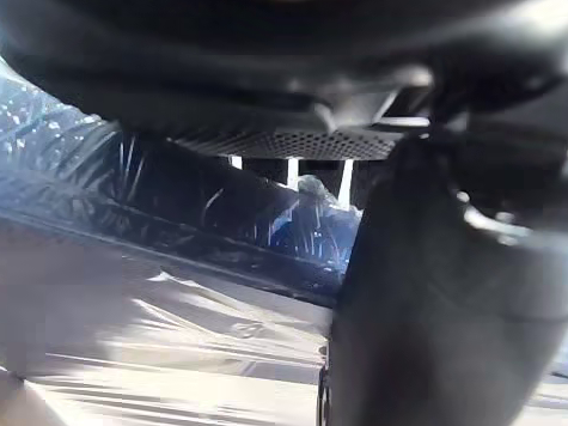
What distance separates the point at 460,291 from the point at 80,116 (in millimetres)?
82

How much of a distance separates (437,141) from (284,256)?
0.142 feet

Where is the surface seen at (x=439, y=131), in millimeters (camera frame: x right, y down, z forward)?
(21, -11, 49)

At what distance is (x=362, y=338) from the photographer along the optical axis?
59mm

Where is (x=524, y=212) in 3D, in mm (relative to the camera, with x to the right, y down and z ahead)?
(29, 0, 42)

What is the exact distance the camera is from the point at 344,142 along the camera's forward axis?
0.066 metres

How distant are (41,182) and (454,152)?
7.6 cm

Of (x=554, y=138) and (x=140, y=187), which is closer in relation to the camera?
(x=554, y=138)

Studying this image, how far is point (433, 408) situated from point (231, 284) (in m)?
0.045

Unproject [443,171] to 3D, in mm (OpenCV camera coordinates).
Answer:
(20, -5, 46)

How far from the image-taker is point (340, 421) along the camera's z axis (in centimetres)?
6.9

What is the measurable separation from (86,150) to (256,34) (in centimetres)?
5.4

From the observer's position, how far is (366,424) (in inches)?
2.46

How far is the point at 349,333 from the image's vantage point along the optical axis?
0.203 feet

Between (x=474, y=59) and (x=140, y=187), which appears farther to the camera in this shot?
(x=140, y=187)

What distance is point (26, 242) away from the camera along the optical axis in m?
0.073

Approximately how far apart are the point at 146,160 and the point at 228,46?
46 millimetres

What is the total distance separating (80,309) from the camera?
0.086 m

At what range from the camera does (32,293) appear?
0.083 metres

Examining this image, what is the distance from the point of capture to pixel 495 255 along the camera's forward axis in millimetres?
43

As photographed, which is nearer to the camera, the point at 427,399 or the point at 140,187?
the point at 427,399
